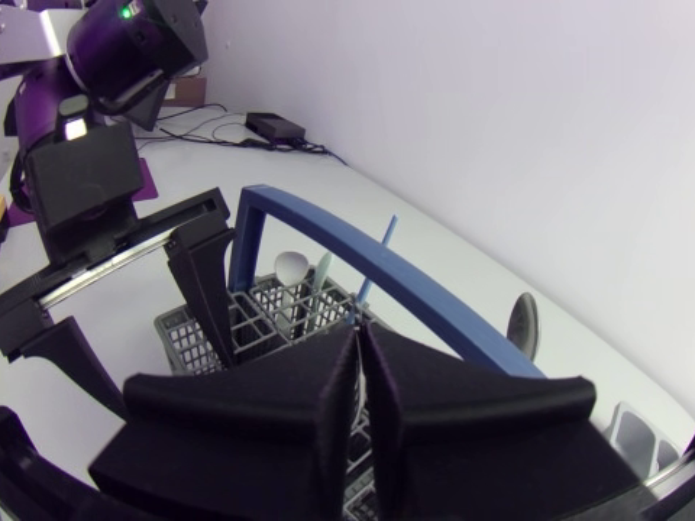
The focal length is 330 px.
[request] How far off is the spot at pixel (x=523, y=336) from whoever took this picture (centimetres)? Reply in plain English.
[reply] The spot at pixel (x=523, y=336) lies at roughly 18.5 centimetres from the camera.
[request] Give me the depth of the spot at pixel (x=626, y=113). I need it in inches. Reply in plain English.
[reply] Relative to the camera, the spot at pixel (x=626, y=113) sits at a depth of 15.2 inches.
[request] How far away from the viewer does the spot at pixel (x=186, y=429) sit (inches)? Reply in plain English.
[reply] The z-distance from the camera to the spot at pixel (x=186, y=429) is 1.6 inches.
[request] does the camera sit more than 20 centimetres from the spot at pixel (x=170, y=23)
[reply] No
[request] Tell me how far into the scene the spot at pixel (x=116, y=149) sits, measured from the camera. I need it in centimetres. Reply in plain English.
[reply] Seen from the camera, the spot at pixel (x=116, y=149) lies at a depth of 8.6 centimetres.
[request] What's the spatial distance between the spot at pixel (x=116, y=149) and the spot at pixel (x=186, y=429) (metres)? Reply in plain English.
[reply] Going straight from the spot at pixel (x=116, y=149) to the spot at pixel (x=186, y=429) covers 0.093 metres.
